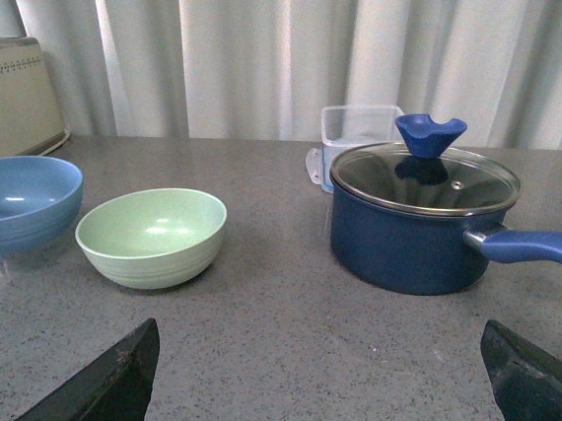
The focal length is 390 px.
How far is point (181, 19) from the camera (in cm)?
66.5
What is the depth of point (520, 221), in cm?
48.6
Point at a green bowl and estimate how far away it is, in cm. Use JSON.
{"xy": [152, 239], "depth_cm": 41.8}
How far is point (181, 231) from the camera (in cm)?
42.7
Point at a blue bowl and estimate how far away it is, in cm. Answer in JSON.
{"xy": [22, 199], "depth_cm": 42.9}
